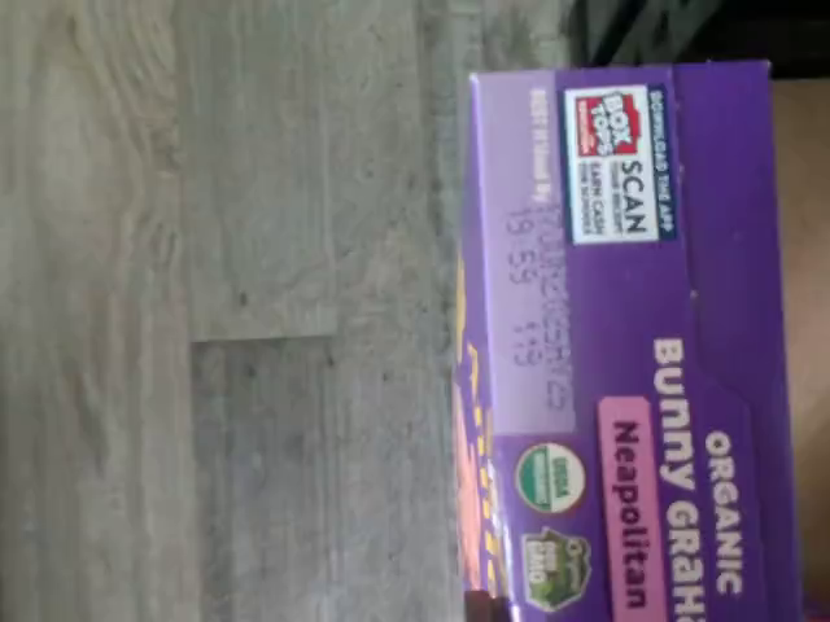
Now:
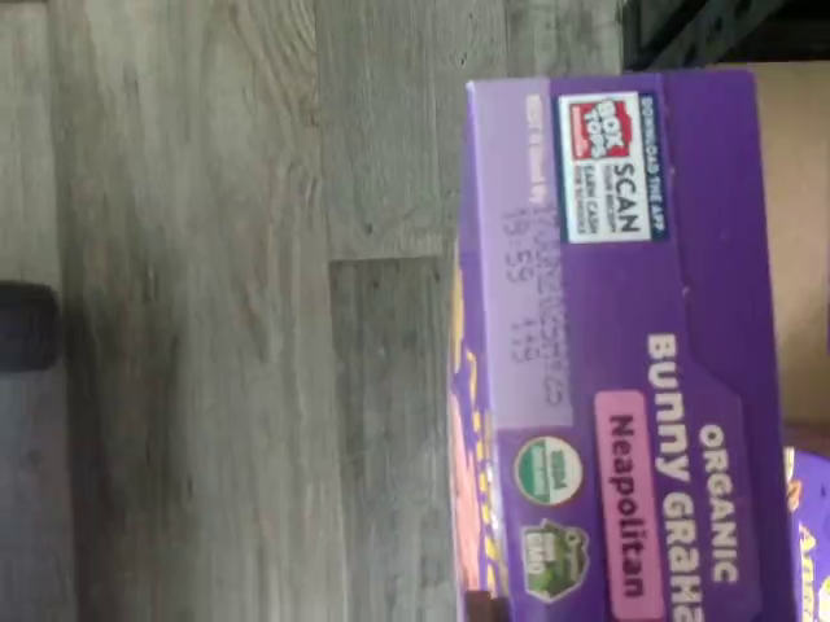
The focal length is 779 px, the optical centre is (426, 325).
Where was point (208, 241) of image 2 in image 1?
[33, 317]
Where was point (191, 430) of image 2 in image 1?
[8, 562]
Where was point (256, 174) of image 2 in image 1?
[96, 230]
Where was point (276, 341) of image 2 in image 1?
[120, 446]
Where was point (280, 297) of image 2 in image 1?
[126, 388]
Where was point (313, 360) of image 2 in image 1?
[167, 471]
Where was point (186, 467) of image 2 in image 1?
[2, 609]
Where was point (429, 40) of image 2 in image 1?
[321, 59]
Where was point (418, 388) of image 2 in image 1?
[304, 506]
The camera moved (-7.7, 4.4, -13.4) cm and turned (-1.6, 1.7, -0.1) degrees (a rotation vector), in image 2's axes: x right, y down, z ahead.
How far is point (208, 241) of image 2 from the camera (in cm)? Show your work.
Match in image 1: (33, 317)
Lens distortion: small
Without the rotation = (33, 317) rotated by (1.6, -1.7, 0.1) degrees = (3, 294)
Disparity in x = 3 - 208 = -205 px
Pixels from centre = 3 - 426 = -423 px
Depth = (focal length × move right - pixels from centre × move ahead) / disparity = (779 × (-7.7) - (-423) × (-13.4)) / (-205) = (-5998.3 - 5668.2) / (-205) = -11666.5 / (-205) = 56.9 cm
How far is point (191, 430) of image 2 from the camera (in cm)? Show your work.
Match in image 1: (8, 562)
Lens distortion: small
Without the rotation = (8, 562) rotated by (1.6, -1.7, 0.1) degrees = (-19, 541)
Disparity in x = -19 - 191 = -210 px
Pixels from centre = -19 - 426 = -445 px
Depth = (focal length × move right - pixels from centre × move ahead) / disparity = (779 × (-7.7) - (-445) × (-13.4)) / (-210) = (-5998.3 - 5963) / (-210) = -11961.3 / (-210) = 57.0 cm
